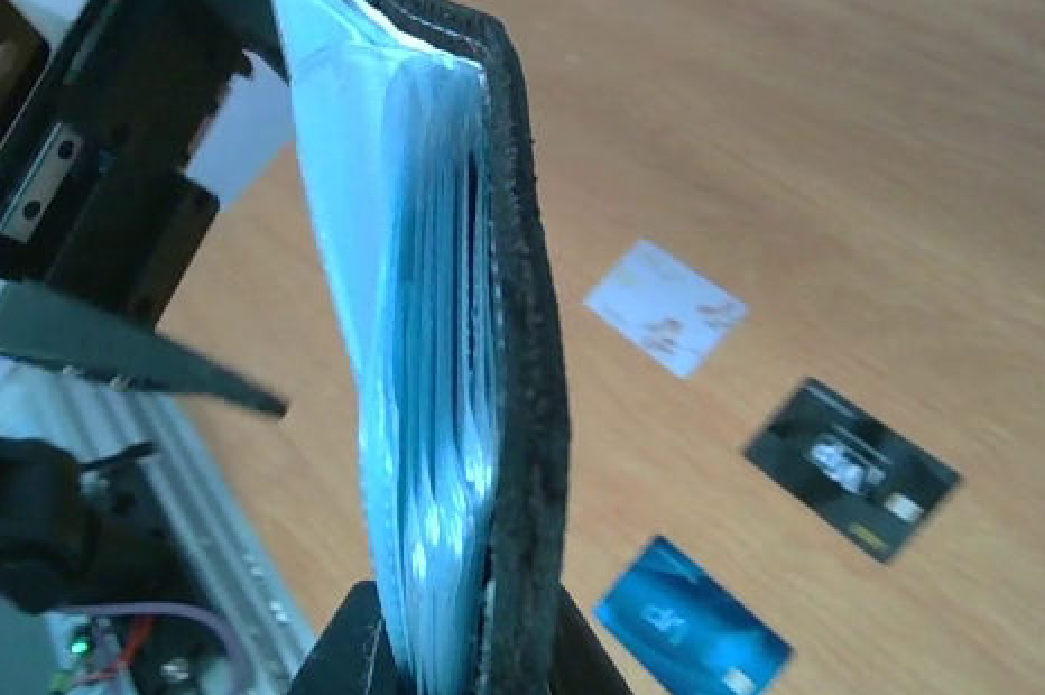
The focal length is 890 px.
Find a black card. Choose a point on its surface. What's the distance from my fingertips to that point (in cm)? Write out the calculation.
Where the fingertips would meet: at (456, 626), depth ≈ 9.5 cm
Black card: at (824, 449), depth ≈ 42.5 cm
Forward = object depth − fingertip depth = 42.5 − 9.5 = 33.0 cm
Right of the fingertips ≈ 18.0 cm
Down from the fingertips ≈ 3.2 cm
Straight-line distance = √(forward² + right² + down²) = √(33.0² + 18.0² + 3.2²) = 37.7 cm
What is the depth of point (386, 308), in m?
0.085
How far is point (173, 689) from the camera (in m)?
0.549
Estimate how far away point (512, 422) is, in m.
0.067
